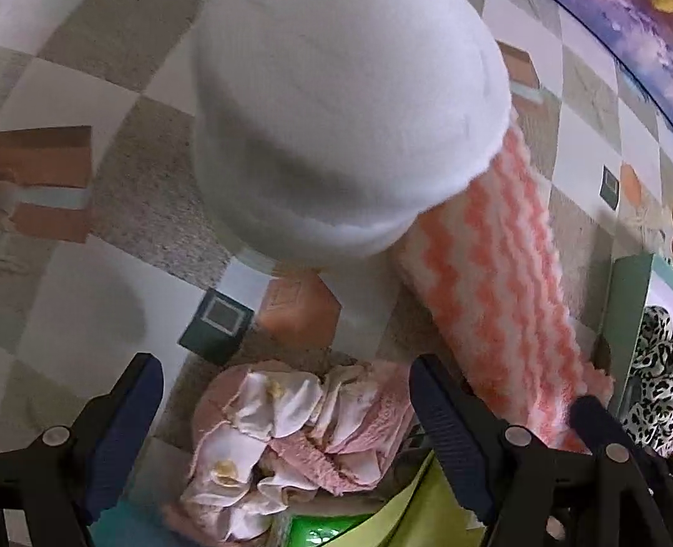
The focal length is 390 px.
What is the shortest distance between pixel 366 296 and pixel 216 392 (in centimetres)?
6.8

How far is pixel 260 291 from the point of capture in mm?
141

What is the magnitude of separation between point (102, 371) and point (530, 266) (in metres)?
0.188

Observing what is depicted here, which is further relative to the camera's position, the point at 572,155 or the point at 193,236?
the point at 572,155

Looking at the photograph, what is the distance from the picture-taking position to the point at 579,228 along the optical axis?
0.615 ft

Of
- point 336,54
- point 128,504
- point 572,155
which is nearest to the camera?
point 336,54

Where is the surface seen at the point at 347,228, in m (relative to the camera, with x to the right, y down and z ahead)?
(0.002, -0.008, 0.065)

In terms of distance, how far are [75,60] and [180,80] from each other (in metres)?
0.056

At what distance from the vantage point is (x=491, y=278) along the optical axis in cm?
13.1

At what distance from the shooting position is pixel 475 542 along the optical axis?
136mm

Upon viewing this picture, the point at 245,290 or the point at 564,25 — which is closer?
the point at 245,290

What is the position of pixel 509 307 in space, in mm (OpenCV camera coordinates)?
(66, 13, 135)

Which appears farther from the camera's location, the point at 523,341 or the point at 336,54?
the point at 523,341

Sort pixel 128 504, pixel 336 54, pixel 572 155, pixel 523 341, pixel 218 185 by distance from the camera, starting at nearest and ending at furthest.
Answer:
pixel 336 54 → pixel 218 185 → pixel 128 504 → pixel 523 341 → pixel 572 155

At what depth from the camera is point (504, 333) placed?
5.25 inches

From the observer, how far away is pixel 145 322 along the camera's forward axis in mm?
128

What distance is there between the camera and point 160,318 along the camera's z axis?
13.0 centimetres

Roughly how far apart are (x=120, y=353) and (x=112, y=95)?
108mm

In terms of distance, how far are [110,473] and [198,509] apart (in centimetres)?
5.7

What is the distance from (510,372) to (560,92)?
0.180 metres

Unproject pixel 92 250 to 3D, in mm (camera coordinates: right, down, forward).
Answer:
(-92, -8, 124)

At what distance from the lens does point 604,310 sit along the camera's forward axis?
18.9 cm

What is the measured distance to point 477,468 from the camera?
0.075 m
